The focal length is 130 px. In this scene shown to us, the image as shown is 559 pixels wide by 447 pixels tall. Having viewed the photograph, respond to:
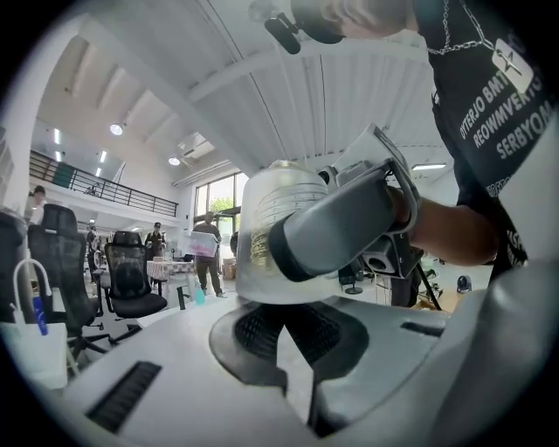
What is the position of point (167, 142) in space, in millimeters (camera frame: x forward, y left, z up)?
(4320, 5106, 3598)

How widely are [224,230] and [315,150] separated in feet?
15.97

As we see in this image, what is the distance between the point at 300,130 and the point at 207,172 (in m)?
5.42

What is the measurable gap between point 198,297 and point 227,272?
3.77 meters

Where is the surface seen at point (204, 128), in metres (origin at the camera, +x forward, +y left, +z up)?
(1.308, 0.942, 1.167)

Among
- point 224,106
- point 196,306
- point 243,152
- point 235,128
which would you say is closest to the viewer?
point 196,306

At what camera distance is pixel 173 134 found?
400.4 centimetres

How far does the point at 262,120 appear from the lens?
159.0 cm

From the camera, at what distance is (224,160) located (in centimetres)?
503.0

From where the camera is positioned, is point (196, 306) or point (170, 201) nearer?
point (196, 306)

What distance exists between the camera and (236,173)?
5.91 meters

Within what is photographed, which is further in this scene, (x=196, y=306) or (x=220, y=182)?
(x=220, y=182)

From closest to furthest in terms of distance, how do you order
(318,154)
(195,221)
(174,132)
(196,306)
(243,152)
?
(196,306)
(243,152)
(318,154)
(174,132)
(195,221)

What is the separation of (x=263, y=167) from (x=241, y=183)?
10.939ft

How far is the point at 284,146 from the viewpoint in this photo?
7.141 feet

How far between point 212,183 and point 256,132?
17.889ft

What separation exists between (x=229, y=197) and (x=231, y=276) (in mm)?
3432

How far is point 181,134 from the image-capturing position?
4166 millimetres

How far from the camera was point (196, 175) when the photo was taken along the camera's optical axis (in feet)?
18.46

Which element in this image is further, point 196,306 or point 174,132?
point 174,132

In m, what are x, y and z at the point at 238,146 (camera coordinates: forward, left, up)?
(1.935, 0.680, 1.247)

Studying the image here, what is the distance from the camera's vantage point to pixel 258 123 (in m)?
1.63

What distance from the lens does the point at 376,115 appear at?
1.39 m
